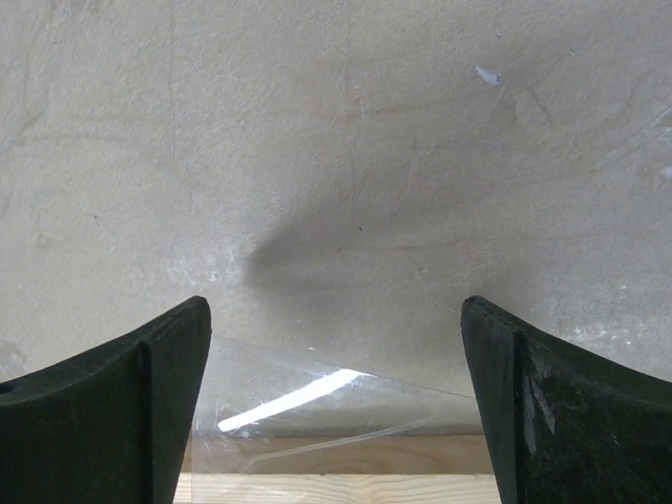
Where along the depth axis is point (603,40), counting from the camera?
123mm
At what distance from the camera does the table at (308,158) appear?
149mm
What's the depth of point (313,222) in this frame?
154mm
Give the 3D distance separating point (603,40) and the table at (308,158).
90mm
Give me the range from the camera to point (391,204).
147mm
